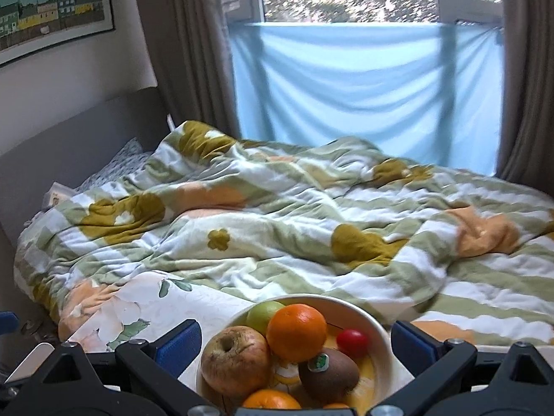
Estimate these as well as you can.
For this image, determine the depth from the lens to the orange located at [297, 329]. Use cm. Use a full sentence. In camera coordinates, the orange located at [297, 329] has a depth of 26.8 centimetres.
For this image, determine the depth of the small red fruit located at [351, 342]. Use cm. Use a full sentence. In camera coordinates, the small red fruit located at [351, 342] has a depth of 30.8 centimetres.
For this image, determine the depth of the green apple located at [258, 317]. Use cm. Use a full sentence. In camera coordinates, the green apple located at [258, 317] has a depth of 31.8 centimetres.
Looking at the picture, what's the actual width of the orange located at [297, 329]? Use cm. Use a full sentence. For the orange located at [297, 329], the width is 5.3 centimetres.
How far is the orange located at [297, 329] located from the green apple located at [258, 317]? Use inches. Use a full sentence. From the orange located at [297, 329] to the green apple located at [258, 317] it is 2.5 inches.
